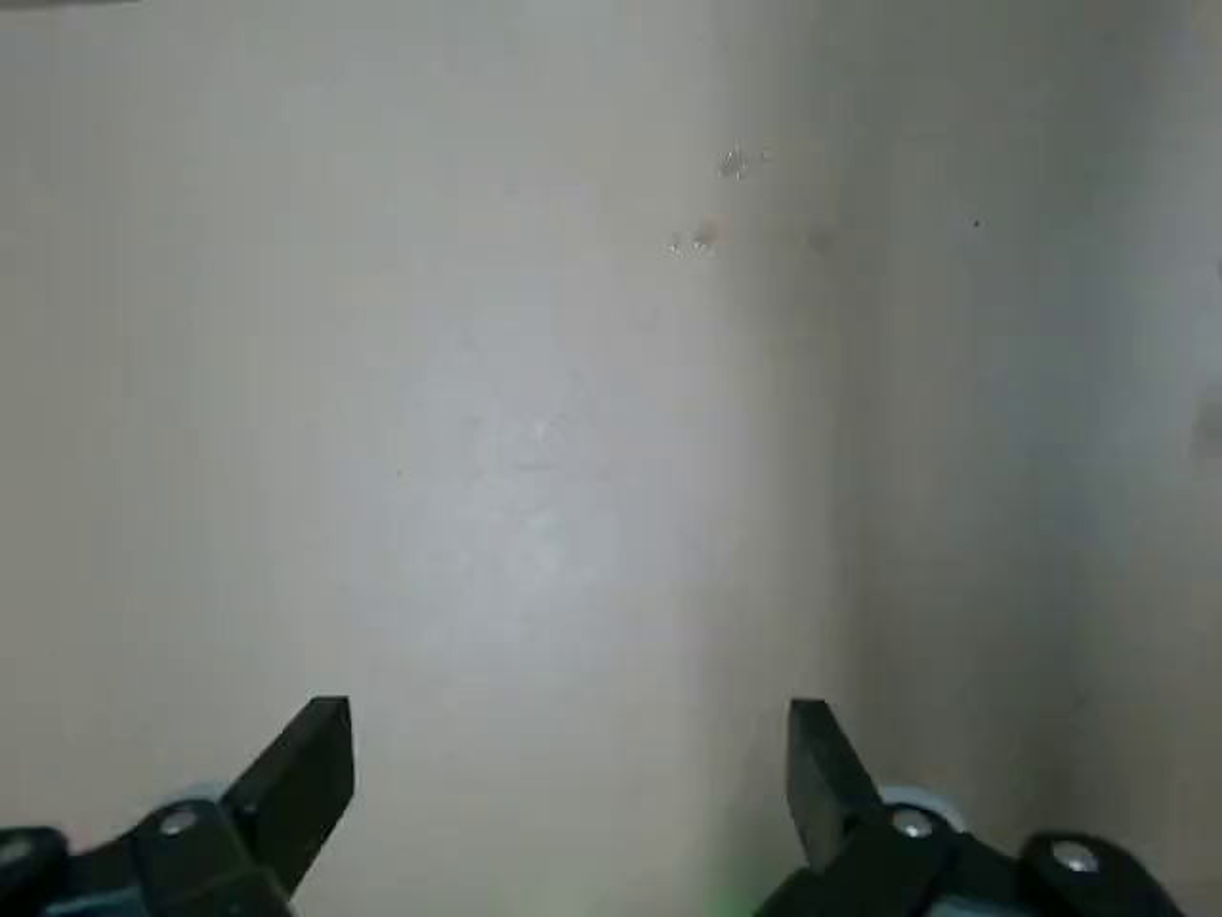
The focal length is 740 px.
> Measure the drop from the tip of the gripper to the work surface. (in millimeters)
The tips are 423 mm up.
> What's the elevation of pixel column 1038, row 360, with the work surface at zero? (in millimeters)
It's 0 mm up.
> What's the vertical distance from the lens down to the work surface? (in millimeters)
The camera is at 563 mm.
